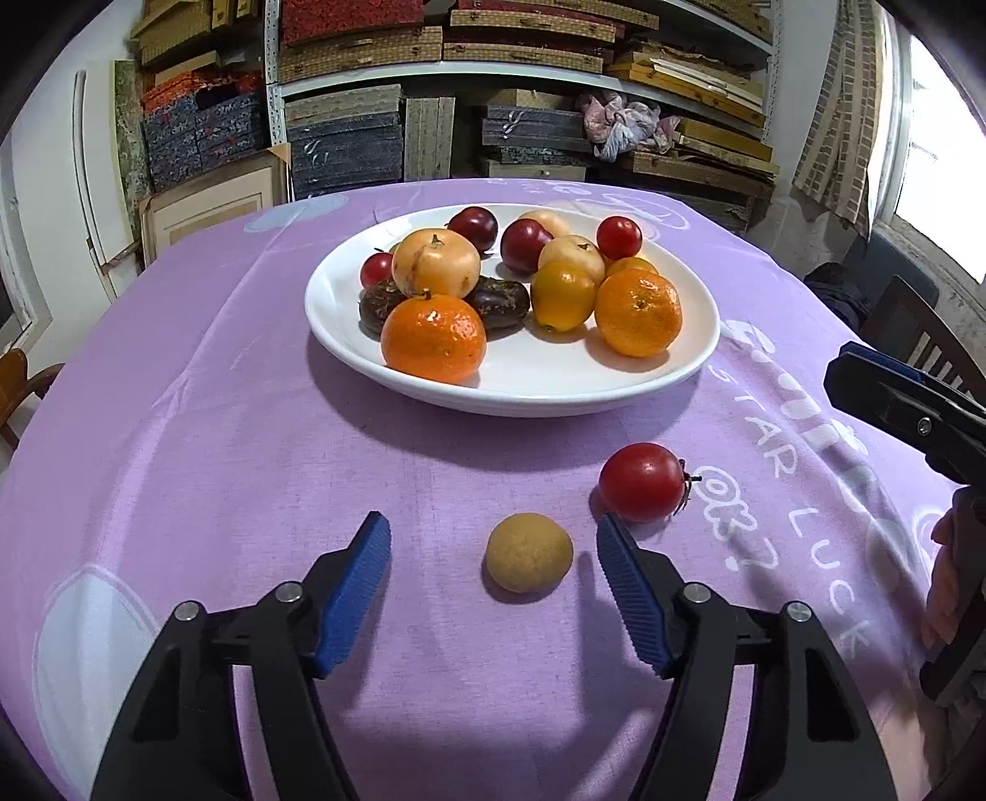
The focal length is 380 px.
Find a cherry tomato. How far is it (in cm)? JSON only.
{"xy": [617, 235], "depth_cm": 21.1}
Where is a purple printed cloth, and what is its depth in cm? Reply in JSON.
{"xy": [203, 448], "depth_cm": 15.6}
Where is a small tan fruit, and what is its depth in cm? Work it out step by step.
Pixel: (529, 552)
Endpoints: (485, 558), (573, 547)
Size in pixels = √((573 − 485)² + (558 − 547)²) = 89 px
Actual size ≈ 2.9 cm
Distance from the camera = focal length × actual size ÷ size in pixels = 380 × 2.9 ÷ 89 = 12.4 cm
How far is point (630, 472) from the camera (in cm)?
13.1
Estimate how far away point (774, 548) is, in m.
0.13
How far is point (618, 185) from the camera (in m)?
1.16
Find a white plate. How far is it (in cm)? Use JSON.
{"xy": [532, 374], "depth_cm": 18.9}
